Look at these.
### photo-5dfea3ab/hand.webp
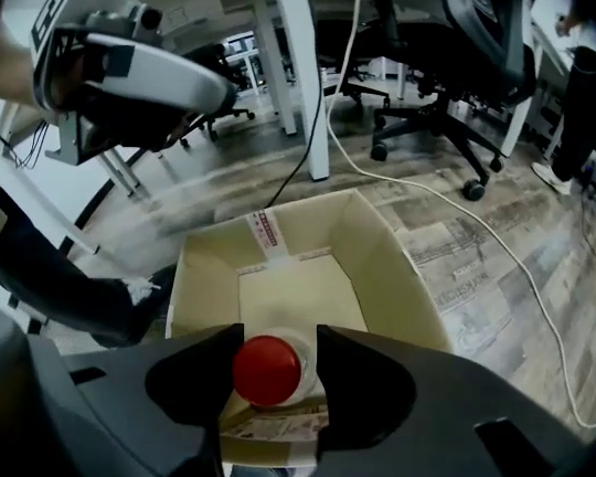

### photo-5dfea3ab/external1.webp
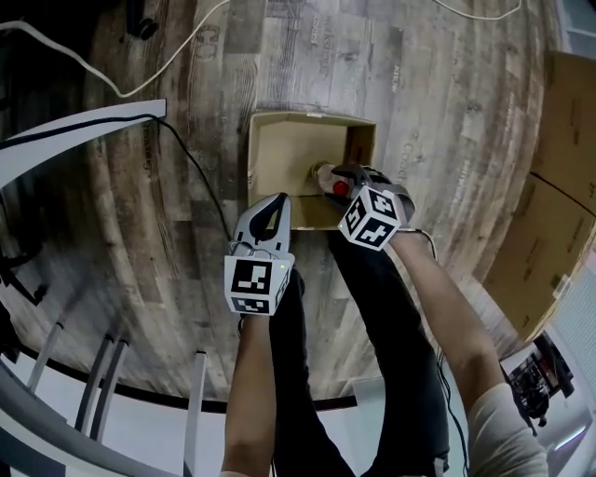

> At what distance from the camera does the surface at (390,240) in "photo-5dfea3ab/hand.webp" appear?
~7.7 inches
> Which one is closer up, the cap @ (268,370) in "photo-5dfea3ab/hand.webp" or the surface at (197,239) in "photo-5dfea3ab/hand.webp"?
the cap @ (268,370) in "photo-5dfea3ab/hand.webp"
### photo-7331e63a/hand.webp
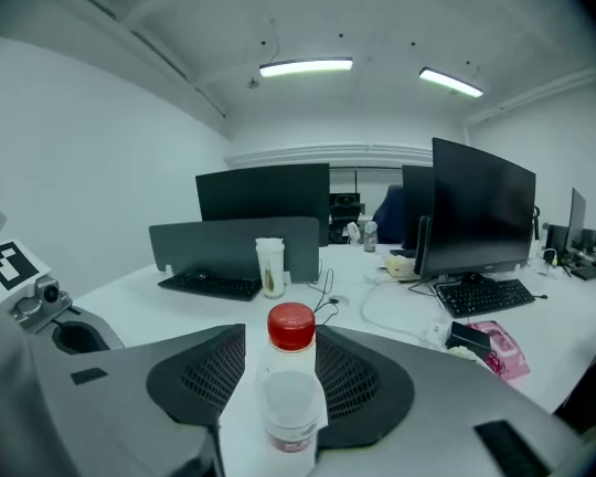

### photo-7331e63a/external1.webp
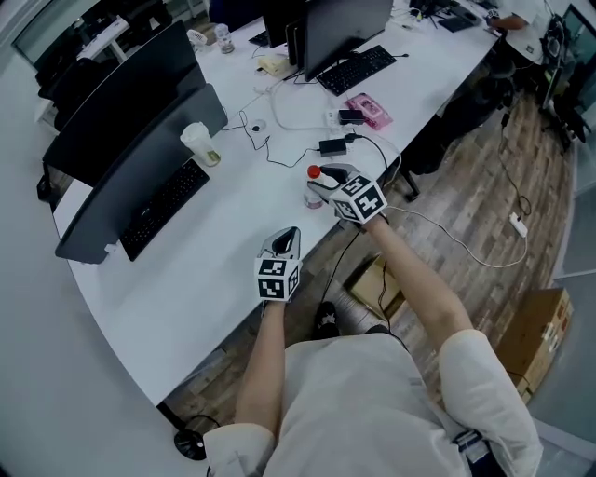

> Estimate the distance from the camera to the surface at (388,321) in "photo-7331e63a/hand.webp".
~15.4 inches
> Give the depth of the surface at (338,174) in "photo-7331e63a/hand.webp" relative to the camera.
~126.6 inches
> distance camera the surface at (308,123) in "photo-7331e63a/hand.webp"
~107.8 inches
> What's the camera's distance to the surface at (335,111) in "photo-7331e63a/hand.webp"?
~103.6 inches
